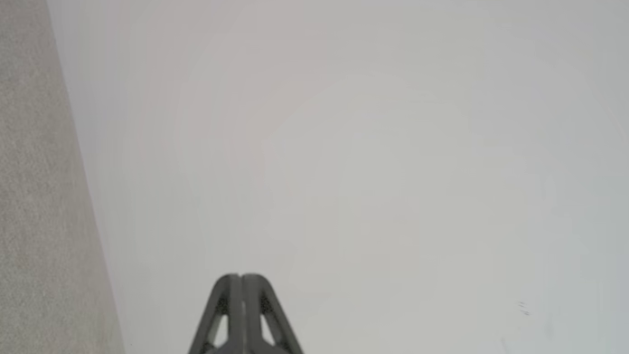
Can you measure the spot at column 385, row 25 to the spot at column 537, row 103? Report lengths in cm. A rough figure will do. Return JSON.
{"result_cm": 20}
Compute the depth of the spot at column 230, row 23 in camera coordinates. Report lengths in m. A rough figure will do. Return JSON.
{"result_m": 0.50}
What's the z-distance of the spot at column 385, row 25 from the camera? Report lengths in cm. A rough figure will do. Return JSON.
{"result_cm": 51}
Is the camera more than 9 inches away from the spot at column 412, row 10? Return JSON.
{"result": true}
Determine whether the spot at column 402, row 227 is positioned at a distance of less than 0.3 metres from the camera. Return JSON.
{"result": false}
